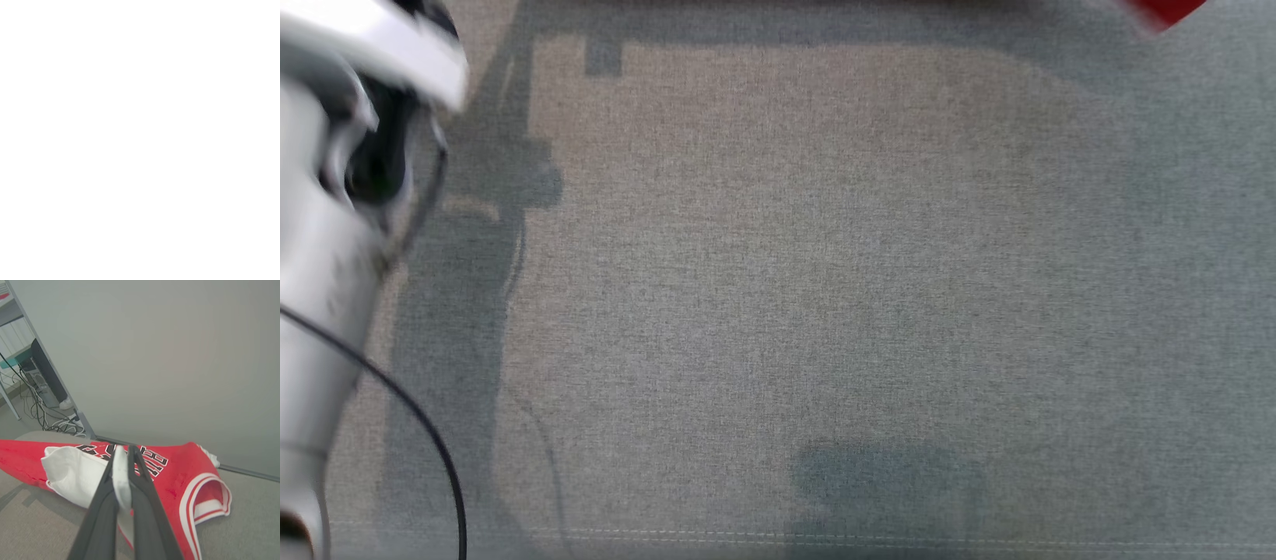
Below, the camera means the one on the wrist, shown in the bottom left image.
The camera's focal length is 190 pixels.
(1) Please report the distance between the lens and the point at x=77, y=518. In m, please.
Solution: The camera is separated from the point at x=77, y=518 by 0.328 metres.
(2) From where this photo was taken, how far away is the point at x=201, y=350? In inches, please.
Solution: The distance between the lens and the point at x=201, y=350 is 18.6 inches.
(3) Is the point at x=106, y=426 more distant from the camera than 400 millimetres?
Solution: yes
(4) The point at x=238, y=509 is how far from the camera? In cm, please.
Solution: The point at x=238, y=509 sits 29.0 centimetres from the camera.
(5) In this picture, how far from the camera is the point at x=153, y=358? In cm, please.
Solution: The distance between the lens and the point at x=153, y=358 is 54.8 centimetres.
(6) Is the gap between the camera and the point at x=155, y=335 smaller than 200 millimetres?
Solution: no
